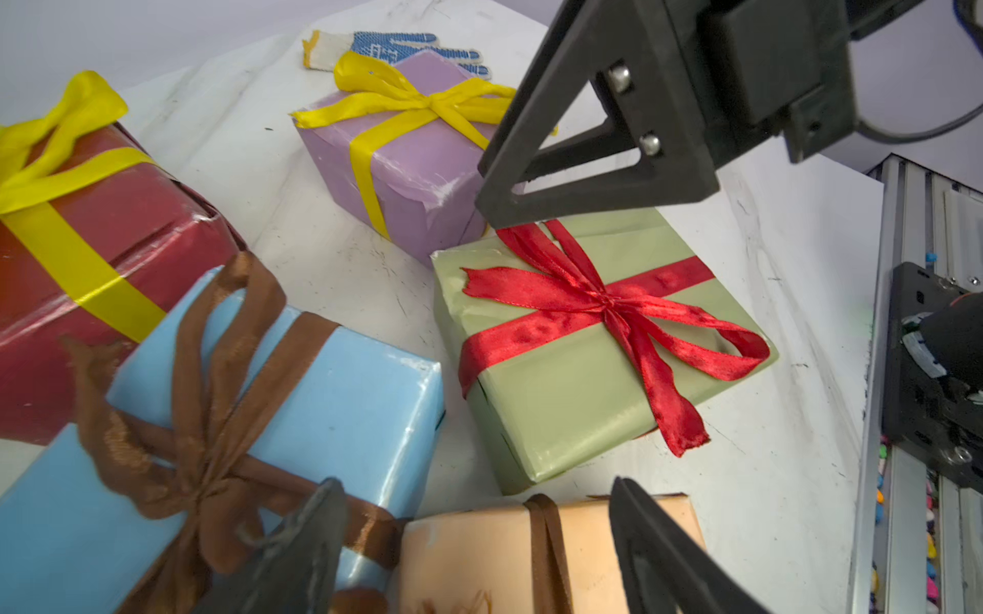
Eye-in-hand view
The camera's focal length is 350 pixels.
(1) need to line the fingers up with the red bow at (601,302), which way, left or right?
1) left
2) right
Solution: 2
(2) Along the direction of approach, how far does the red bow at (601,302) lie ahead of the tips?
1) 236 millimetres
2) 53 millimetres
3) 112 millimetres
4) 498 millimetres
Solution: 3
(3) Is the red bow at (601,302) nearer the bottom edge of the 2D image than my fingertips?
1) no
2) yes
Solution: 1
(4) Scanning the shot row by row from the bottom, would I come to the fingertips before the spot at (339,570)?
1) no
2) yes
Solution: 1
